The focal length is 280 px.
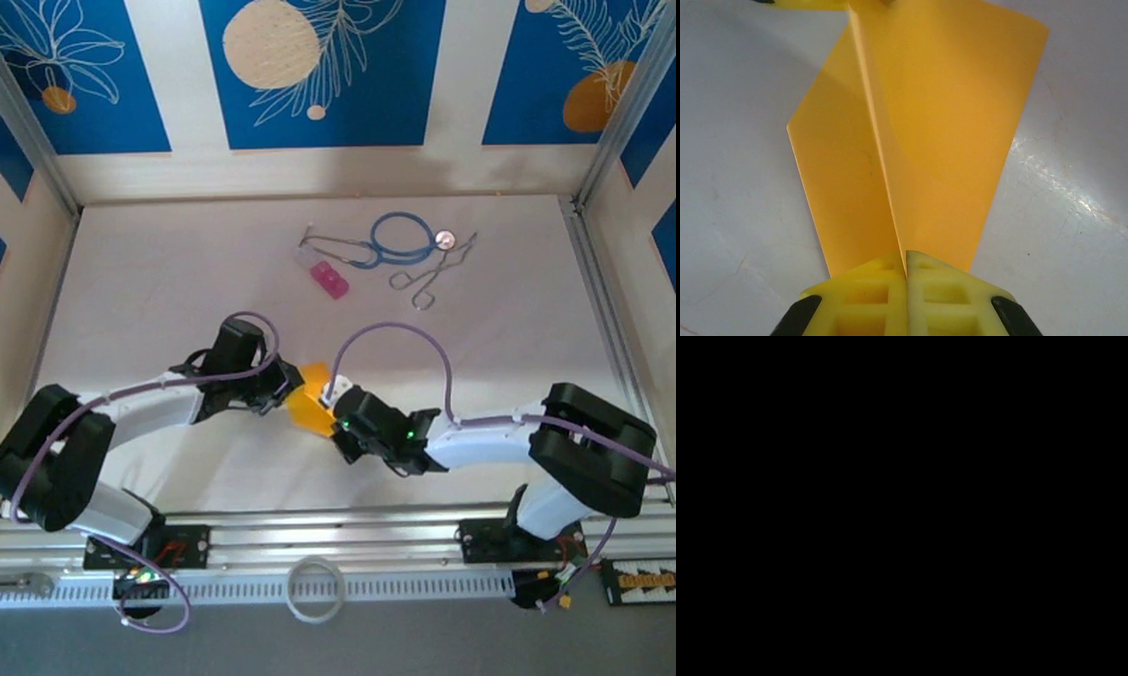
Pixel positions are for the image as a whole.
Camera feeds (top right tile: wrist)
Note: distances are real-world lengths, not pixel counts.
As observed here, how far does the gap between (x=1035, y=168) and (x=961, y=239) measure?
4.7 cm

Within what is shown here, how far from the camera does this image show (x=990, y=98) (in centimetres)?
13.1

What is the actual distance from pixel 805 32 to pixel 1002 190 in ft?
0.41

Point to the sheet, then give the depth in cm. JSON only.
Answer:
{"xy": [946, 126], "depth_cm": 12.7}

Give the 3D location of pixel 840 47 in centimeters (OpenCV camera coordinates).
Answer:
(-3.2, -6.1, 13.9)

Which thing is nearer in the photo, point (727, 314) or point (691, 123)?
point (727, 314)

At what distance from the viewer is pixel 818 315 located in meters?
0.06

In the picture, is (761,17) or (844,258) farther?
(761,17)

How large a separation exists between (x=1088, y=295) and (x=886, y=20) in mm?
157

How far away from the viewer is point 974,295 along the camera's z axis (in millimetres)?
64

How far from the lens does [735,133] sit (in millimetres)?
128

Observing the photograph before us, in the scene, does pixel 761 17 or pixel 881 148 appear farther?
pixel 761 17

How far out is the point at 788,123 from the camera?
0.425 feet

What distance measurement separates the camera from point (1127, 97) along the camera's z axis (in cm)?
13.3

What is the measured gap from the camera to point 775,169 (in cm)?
12.4

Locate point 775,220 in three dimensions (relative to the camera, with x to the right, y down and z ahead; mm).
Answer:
(-55, 23, 118)

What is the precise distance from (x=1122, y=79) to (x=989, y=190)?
9.0 centimetres

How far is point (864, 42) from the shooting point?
0.456 feet
